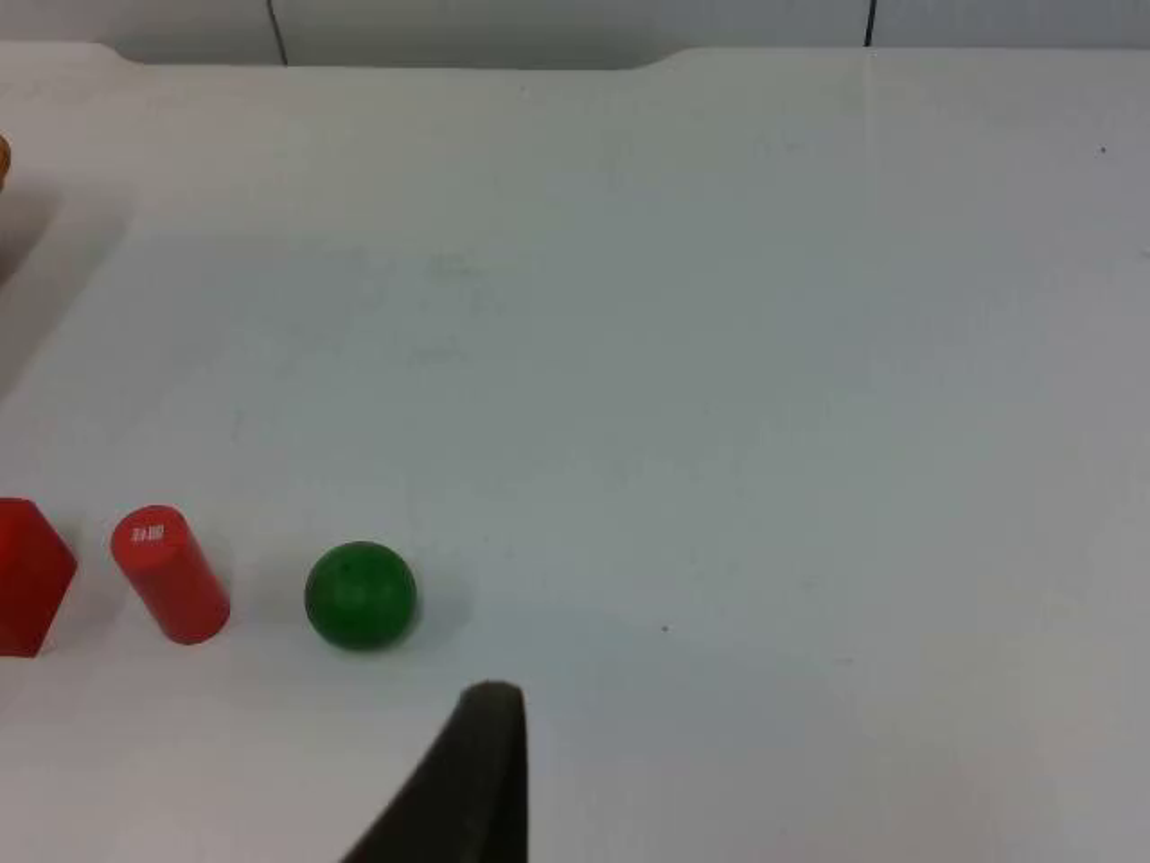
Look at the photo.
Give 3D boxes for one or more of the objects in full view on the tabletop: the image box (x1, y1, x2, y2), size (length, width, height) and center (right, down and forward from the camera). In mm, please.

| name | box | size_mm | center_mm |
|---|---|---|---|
| red cylinder | [111, 505, 230, 644] | [27, 25, 60] | [-157, 60, 433] |
| green ball | [305, 541, 417, 651] | [39, 36, 37] | [-82, 71, 433] |

